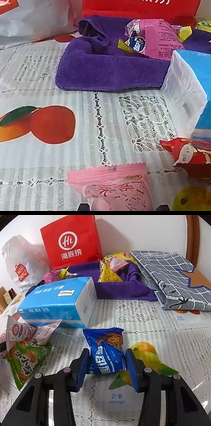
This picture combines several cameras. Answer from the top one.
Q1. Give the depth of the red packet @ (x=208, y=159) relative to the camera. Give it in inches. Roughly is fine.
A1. 4

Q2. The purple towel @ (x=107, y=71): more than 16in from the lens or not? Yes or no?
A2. No

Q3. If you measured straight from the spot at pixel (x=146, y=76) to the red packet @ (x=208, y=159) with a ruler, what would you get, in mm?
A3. 127

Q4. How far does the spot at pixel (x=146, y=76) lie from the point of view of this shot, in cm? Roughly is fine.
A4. 22

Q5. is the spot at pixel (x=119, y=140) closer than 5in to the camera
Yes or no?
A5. No

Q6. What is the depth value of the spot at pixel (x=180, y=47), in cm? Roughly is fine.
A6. 23

